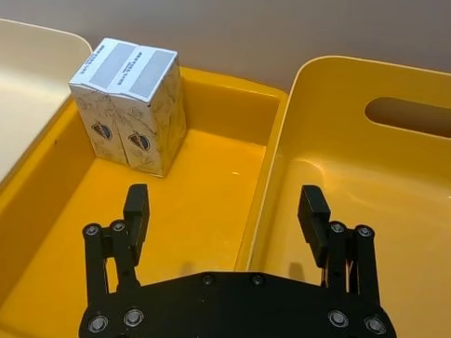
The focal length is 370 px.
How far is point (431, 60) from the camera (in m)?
0.259
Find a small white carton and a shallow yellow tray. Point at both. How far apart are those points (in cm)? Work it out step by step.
Small white carton: at (127, 88), depth ≈ 27.1 cm
Shallow yellow tray: at (9, 287), depth ≈ 27.1 cm
Difference in the image plane ≈ 17.3 cm
Depth difference = 27.1 - 27.1 = 0.0 cm
Total distance = sqrt(difference in the image plane^2 + depth difference^2) = sqrt(17.3^2 + 0.0^2) = 17.3 cm
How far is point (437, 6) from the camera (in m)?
0.232
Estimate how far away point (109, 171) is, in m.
0.344
